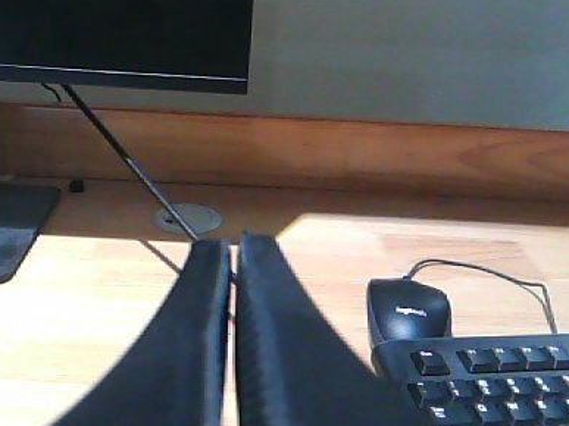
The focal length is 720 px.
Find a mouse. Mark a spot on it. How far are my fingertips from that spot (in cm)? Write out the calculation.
Where the fingertips would meet: at (231, 287), depth ~ 12.0 cm
Mouse: at (403, 307), depth ~ 54.7 cm
Forward = object depth - fingertip depth = 54.7 - 12.0 = 42.7 cm
Right of the fingertips ~ 13.0 cm
Down from the fingertips ~ 12.1 cm
Total distance = sqrt(forward**2 + right**2 + down**2) = sqrt(42.7**2 + 13.0**2 + 12.1**2) = 46.2 cm
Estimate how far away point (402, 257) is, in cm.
67.2
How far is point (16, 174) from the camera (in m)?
0.79
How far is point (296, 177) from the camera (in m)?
0.81
